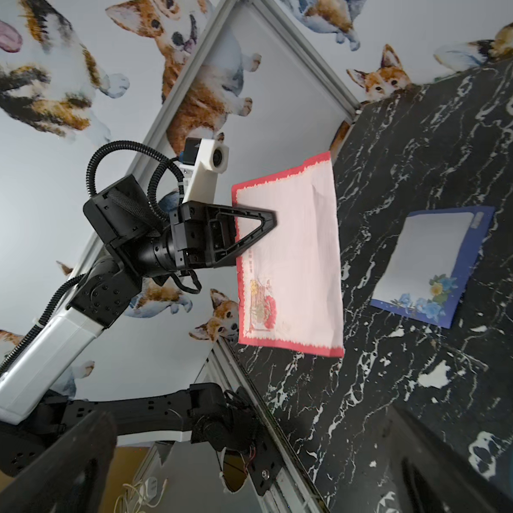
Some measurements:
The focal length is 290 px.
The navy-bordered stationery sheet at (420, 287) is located 0.41 meters from the end effector's fingertips.
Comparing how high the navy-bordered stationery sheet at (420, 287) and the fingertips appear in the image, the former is higher.
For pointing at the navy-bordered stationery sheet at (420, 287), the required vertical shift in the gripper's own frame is down.
